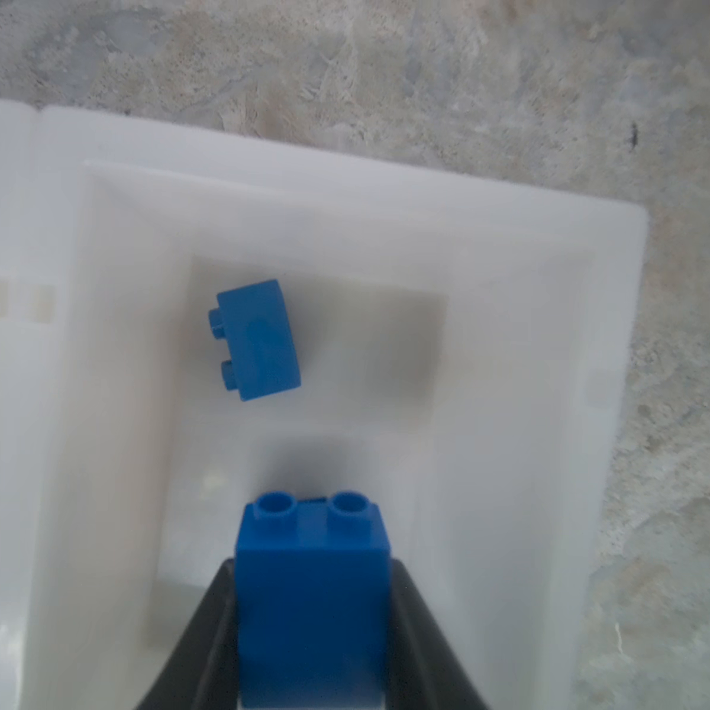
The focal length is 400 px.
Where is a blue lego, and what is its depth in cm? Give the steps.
Location: (312, 548)
Opposite edges: (237, 600), (389, 599)
Size in the image = sqrt((389 - 237)^2 + (600 - 599)^2) = 152 px
True size ≈ 3.0 cm
Depth = focal length * true size / size in the image = 400 * 3.0 / 152 = 7.9 cm
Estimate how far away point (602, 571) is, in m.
0.162
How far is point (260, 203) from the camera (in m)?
0.080
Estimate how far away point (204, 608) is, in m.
0.076
